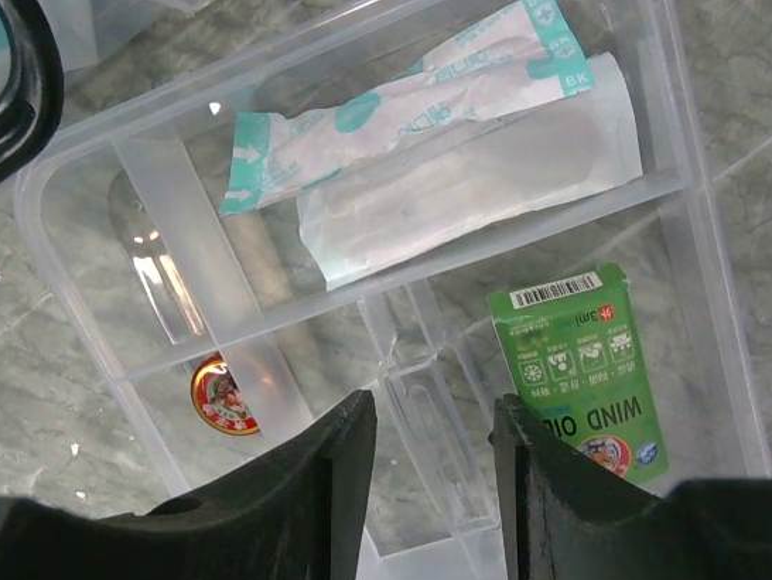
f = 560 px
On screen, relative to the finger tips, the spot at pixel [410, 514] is lower.
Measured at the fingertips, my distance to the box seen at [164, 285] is 3.5 in.
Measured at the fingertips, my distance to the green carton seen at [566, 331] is 1.4 in.
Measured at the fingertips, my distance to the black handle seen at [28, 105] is 4.1 in.
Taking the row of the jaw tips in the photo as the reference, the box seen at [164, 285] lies above it.
